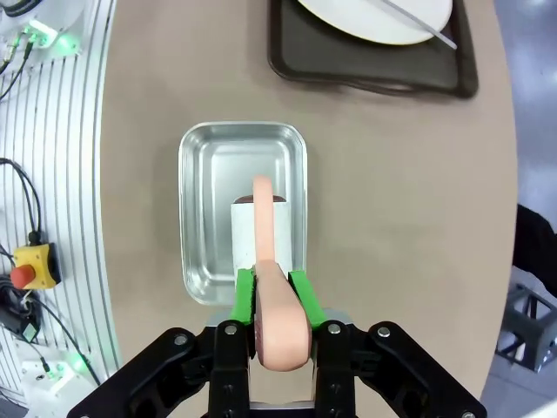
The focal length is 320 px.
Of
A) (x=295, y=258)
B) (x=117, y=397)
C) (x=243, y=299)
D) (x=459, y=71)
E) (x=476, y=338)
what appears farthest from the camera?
(x=476, y=338)

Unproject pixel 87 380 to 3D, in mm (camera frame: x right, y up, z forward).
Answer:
(-407, -352, 504)

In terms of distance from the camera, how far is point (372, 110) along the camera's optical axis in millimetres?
362

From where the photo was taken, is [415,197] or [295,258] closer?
[295,258]

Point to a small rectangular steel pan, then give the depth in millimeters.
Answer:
[210,174], 355 millimeters

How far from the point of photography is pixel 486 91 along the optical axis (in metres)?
0.371

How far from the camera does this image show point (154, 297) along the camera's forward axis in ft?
1.192

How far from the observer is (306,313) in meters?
0.115

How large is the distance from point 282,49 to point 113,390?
371 millimetres

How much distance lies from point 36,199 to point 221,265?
0.425m

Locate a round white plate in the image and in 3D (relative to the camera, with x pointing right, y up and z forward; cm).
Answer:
[374, 17], at (11.8, 24.7, 33.2)

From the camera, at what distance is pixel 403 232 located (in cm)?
38.0

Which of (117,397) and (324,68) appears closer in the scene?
(117,397)

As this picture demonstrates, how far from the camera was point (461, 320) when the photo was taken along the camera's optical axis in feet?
1.318

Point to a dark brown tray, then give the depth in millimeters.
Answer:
(348, 70), 350 millimeters

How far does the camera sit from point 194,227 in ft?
1.119

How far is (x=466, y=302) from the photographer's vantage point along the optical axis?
0.399 m

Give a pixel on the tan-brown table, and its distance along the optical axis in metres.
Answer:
(392, 219), 0.377 metres

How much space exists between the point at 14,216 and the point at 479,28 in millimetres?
910

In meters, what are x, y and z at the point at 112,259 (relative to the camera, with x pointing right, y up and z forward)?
(-0.212, -0.058, 0.355)

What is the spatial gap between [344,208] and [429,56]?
0.242 metres
